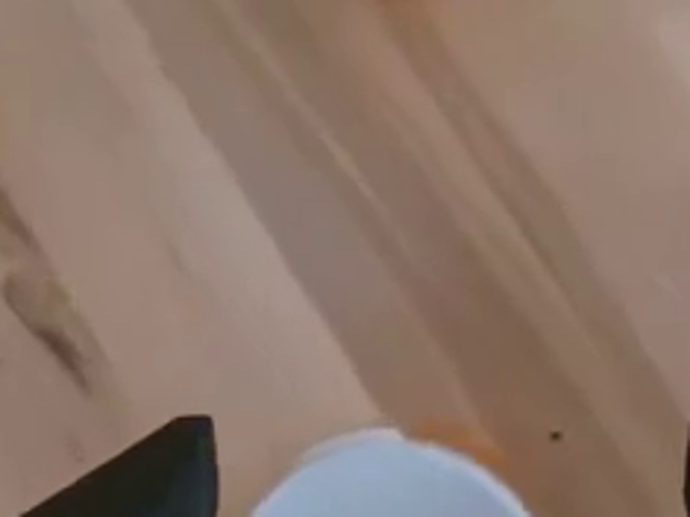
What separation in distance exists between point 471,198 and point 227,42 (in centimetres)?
6.2

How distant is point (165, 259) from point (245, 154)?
28 millimetres

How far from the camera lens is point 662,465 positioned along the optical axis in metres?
0.185

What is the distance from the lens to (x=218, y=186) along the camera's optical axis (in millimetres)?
204

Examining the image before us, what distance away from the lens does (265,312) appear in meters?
0.200

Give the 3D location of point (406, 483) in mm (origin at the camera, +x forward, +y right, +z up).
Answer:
(126, 8, -30)

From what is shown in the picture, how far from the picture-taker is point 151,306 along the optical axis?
20.4cm

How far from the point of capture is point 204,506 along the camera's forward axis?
0.099 meters

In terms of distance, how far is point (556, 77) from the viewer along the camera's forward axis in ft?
0.637

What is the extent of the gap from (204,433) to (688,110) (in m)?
0.130

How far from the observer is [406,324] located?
195 mm

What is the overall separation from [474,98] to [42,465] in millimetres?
120

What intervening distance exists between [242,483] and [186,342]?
0.032m

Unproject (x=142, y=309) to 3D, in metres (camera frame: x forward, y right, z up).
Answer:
(0.205, -0.043, -0.011)

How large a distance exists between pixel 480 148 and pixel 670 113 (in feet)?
0.126

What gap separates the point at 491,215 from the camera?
0.637 ft

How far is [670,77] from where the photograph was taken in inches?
7.50

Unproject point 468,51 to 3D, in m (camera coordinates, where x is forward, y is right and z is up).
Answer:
(0.198, 0.026, 0.042)
